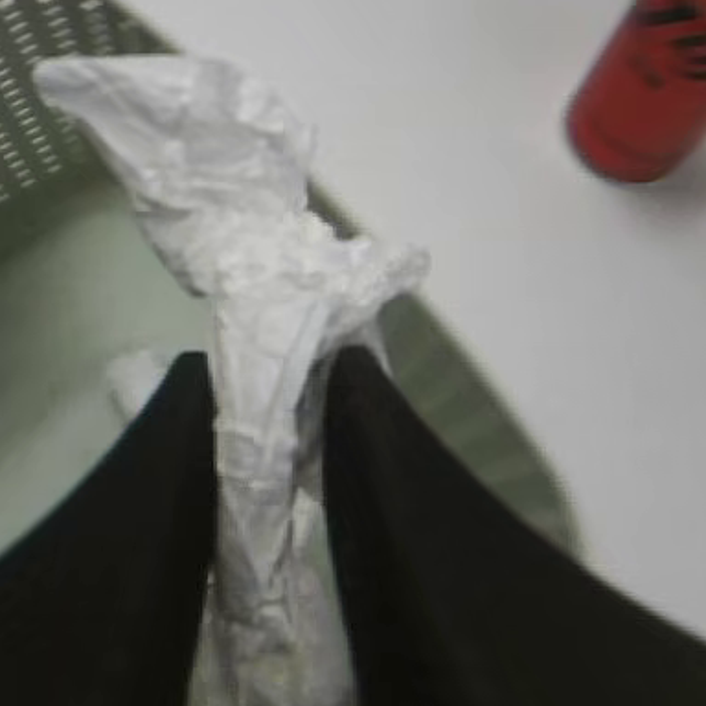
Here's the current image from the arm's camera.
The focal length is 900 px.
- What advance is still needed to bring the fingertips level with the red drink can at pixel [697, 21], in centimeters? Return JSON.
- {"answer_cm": 21.8}
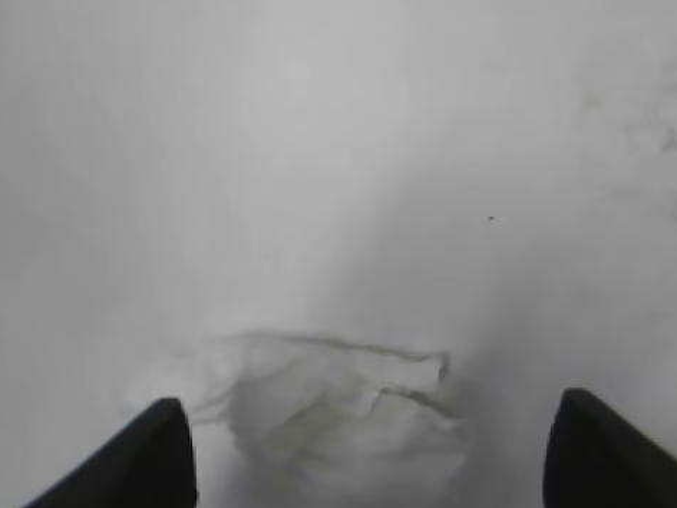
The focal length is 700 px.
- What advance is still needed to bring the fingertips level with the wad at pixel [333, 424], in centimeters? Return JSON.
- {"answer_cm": 2.9}
